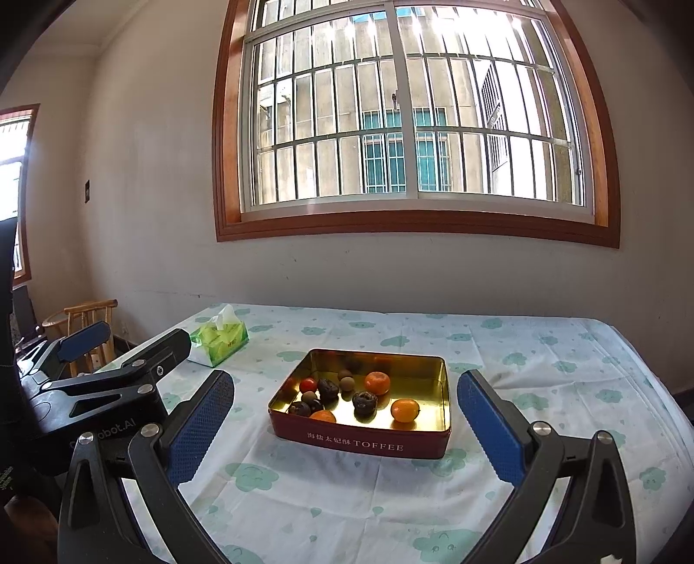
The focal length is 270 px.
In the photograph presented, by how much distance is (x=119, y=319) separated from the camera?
5.197ft

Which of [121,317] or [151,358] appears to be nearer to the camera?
[151,358]

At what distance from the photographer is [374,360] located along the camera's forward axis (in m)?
0.450

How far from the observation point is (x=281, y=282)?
3.170 feet

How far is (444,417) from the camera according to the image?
33.4cm

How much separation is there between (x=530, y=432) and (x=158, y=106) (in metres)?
1.782

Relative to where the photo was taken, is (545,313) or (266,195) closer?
(545,313)

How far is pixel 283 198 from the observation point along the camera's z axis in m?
1.110

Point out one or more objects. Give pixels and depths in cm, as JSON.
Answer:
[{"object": "tangerine", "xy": [376, 383], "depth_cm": 40.1}, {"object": "tin", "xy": [360, 441], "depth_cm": 28.7}, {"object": "table", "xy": [542, 347], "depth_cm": 47.8}]

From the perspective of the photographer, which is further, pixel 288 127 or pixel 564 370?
pixel 288 127

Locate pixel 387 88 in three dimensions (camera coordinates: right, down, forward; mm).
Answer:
(164, -831, 829)

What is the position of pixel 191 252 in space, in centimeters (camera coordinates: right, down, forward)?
(-71.9, -20.0, 108.2)

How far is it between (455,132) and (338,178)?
0.510 metres

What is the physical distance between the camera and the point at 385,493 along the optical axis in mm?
233

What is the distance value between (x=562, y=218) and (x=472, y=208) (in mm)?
340

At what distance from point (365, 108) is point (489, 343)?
0.965m

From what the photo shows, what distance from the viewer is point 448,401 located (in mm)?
322

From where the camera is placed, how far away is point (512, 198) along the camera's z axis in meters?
0.729
